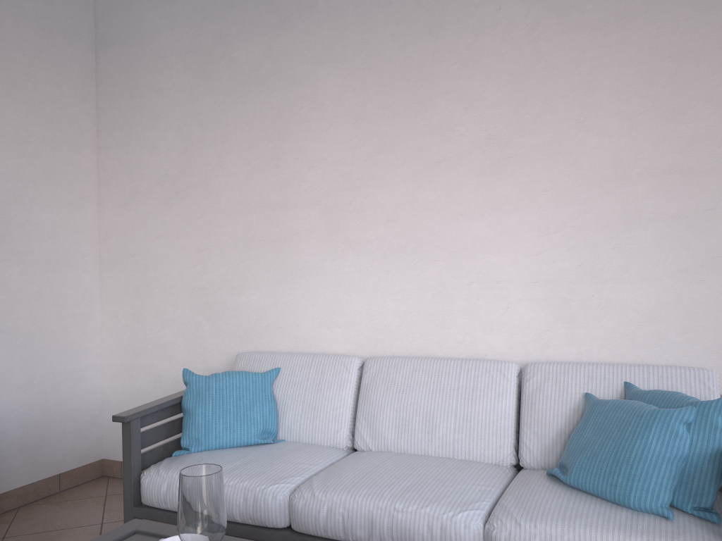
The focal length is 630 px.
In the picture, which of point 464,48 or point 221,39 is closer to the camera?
point 464,48

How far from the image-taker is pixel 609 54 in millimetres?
2430

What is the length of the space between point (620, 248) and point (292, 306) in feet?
4.92

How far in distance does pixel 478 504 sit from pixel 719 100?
65.8 inches

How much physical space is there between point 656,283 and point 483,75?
1.09 m

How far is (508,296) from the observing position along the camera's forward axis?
260 centimetres

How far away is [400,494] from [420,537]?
0.50ft

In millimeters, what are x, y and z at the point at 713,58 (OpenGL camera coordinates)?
(1284, 772, -2279)

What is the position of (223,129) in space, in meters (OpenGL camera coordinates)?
(-0.71, 0.73, -3.22)

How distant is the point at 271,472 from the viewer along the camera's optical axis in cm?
227

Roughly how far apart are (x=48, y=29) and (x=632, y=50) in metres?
2.90

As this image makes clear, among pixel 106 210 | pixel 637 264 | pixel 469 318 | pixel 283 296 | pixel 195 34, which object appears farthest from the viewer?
pixel 106 210

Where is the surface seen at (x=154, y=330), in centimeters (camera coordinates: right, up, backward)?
(-113, -33, -342)

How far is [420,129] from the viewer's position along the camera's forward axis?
2.76 m

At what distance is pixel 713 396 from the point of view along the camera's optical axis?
209 cm

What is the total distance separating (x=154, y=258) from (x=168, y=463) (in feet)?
4.39

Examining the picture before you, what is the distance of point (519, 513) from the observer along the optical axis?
184 centimetres

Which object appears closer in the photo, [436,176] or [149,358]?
[436,176]

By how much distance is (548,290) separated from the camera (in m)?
2.53

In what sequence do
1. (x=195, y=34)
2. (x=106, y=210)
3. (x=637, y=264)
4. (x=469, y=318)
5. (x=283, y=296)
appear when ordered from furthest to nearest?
(x=106, y=210) > (x=195, y=34) > (x=283, y=296) > (x=469, y=318) > (x=637, y=264)

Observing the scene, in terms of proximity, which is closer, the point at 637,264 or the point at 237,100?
the point at 637,264

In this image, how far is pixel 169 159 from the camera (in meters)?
3.37

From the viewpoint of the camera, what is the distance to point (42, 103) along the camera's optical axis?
3.29 meters
